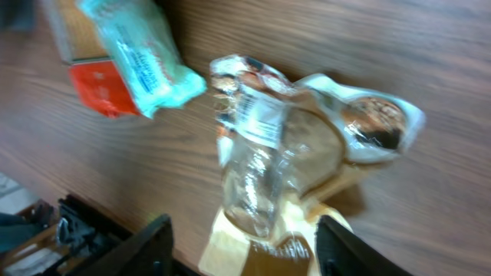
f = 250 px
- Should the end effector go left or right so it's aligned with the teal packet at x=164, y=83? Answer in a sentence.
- To reach the teal packet at x=164, y=83, the hand has to go left.
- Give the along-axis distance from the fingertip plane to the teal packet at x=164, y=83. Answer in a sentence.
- The gripper's remaining advance to be level with the teal packet at x=164, y=83 is 14.8 centimeters.
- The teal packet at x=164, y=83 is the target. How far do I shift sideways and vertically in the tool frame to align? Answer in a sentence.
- The alignment correction needed for the teal packet at x=164, y=83 in the gripper frame is 7.1 centimeters left and 2.3 centimeters up.
